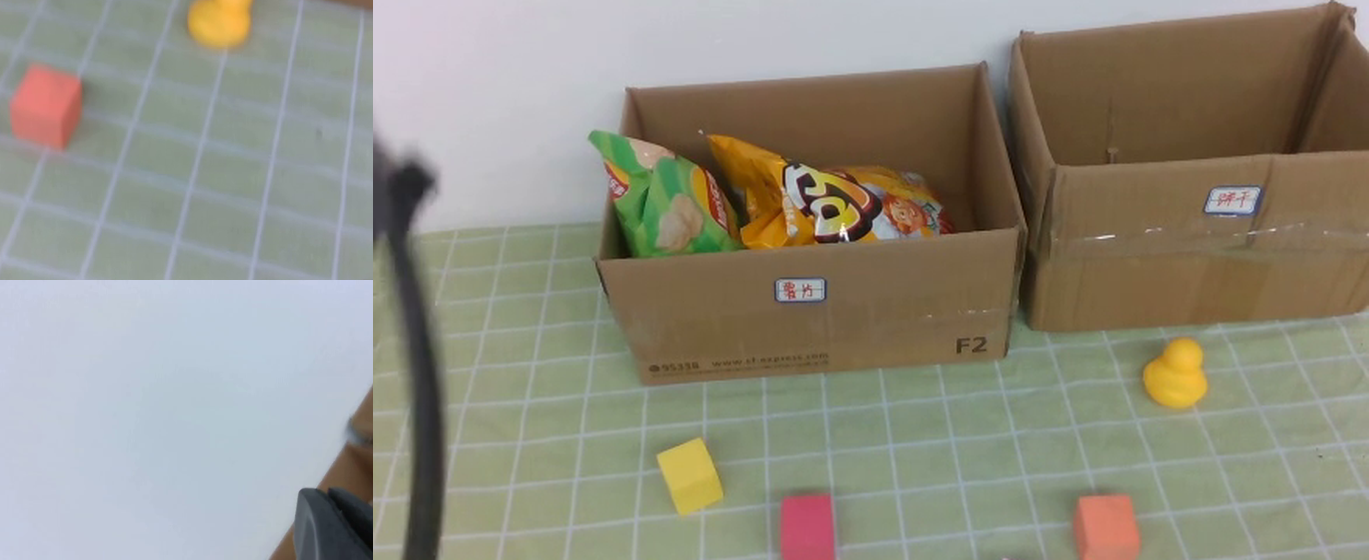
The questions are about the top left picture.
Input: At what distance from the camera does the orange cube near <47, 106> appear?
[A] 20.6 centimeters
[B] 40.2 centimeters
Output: [B]
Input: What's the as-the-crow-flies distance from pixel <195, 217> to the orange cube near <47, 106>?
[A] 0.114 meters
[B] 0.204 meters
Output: [A]
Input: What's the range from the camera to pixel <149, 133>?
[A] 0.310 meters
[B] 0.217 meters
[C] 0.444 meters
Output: [C]
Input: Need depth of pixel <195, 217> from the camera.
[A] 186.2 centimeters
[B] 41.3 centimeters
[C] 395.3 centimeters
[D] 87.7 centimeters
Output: [B]
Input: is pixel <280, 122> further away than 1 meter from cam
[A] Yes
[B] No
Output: [B]
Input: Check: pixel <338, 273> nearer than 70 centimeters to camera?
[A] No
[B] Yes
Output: [B]
